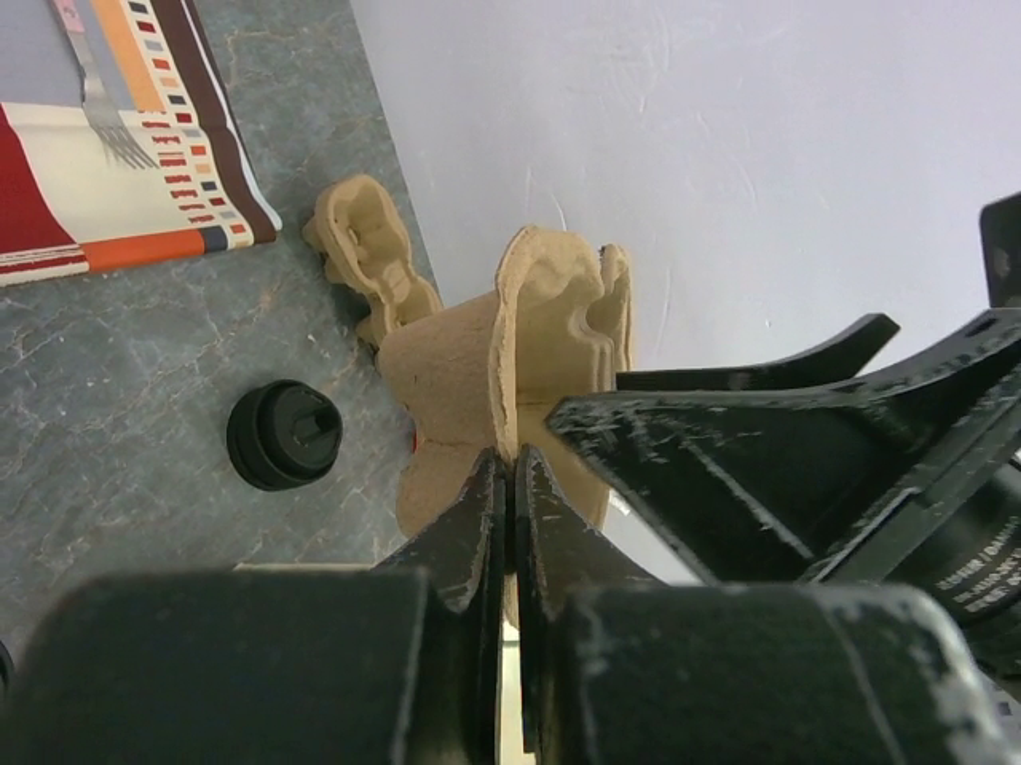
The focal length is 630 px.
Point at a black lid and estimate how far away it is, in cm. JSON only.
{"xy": [284, 429], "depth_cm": 49.2}
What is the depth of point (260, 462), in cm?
48.6
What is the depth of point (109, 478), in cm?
41.2
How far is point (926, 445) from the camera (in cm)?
15.1
